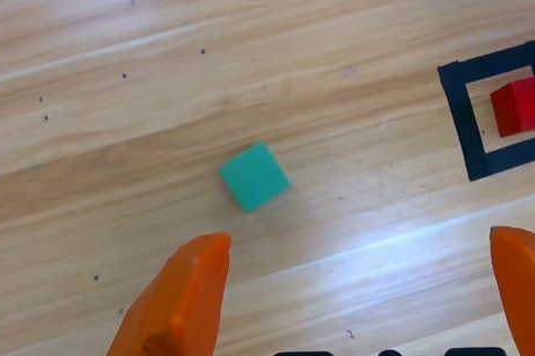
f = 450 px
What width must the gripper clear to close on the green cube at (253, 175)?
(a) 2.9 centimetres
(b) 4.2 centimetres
b
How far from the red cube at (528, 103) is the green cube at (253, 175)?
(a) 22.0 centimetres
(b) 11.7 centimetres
a
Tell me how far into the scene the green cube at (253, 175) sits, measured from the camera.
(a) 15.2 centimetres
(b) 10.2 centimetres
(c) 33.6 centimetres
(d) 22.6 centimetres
c
